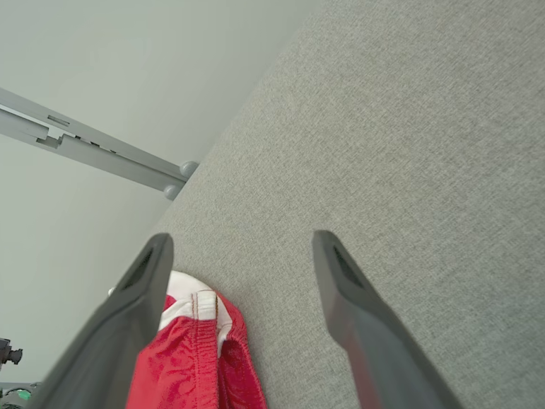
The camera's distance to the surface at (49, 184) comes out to 65 cm.
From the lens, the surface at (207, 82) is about 63 cm away.
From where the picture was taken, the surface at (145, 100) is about 61 cm away.
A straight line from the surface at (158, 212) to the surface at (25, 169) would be 29 cm long.
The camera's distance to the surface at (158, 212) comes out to 79 cm.
